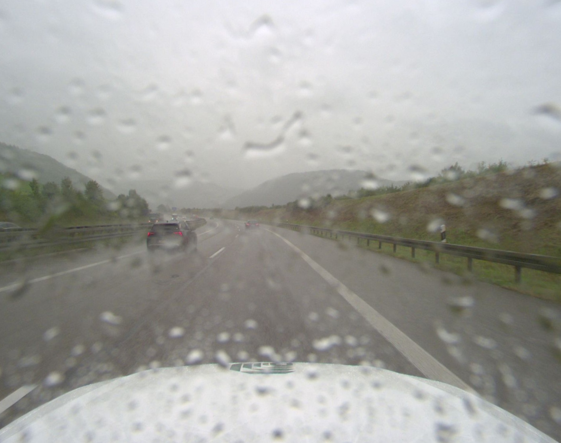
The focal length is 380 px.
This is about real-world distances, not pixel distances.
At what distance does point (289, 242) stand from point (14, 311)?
20052 millimetres

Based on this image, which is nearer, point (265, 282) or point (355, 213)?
point (265, 282)

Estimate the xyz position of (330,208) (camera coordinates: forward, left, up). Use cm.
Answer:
(6812, -850, 235)

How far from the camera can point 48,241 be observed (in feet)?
57.5

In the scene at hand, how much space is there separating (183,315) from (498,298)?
5671 millimetres

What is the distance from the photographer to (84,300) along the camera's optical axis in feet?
23.6

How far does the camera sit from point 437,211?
1057 inches

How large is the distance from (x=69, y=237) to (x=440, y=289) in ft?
64.2

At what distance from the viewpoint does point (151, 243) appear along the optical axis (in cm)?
1582

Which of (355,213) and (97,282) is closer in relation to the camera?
(97,282)

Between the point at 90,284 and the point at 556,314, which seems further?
the point at 90,284

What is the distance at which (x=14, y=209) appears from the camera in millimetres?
53301

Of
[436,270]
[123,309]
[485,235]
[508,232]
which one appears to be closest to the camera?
[123,309]

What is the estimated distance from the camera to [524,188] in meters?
21.2

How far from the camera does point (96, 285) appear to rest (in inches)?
353

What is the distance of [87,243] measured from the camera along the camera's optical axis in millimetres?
21679

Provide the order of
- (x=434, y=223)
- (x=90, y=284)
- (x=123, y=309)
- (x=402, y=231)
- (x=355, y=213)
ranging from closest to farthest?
(x=123, y=309) → (x=90, y=284) → (x=434, y=223) → (x=402, y=231) → (x=355, y=213)

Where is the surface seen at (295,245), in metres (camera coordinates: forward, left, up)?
(22.18, -0.75, -1.37)

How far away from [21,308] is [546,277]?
12937 millimetres

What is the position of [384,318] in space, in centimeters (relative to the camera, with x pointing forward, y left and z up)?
(598, -155, -146)

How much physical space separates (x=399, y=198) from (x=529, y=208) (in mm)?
21706

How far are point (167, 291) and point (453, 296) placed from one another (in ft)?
18.9

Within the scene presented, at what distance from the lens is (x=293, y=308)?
6700 millimetres
